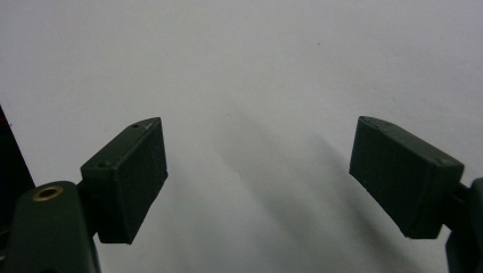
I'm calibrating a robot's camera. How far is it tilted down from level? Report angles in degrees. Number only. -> 66
